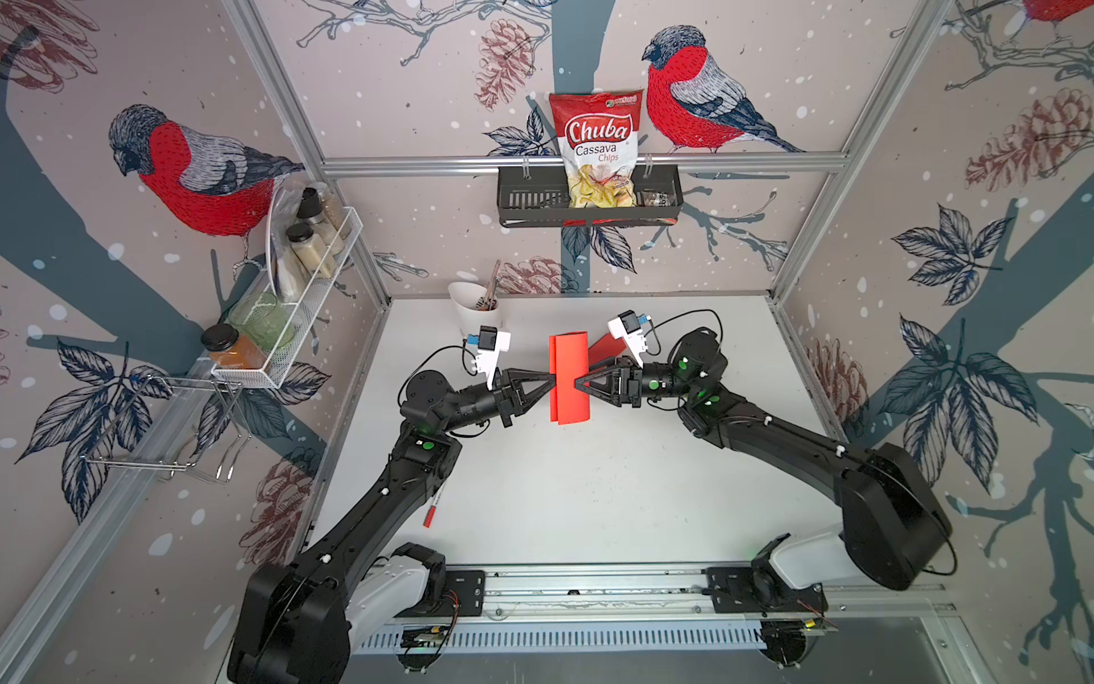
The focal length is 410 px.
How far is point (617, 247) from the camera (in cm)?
118.7
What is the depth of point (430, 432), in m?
0.600
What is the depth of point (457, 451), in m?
0.623
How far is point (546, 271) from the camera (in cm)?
123.6
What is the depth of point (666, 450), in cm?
92.7
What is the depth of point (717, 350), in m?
0.611
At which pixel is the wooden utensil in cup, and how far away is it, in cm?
(485, 303), 111.1 cm
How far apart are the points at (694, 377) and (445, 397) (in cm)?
36.4
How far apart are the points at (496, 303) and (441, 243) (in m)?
0.235
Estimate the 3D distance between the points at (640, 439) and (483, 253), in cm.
65.6
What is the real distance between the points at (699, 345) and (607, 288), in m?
0.671
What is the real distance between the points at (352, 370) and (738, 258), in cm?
113.9
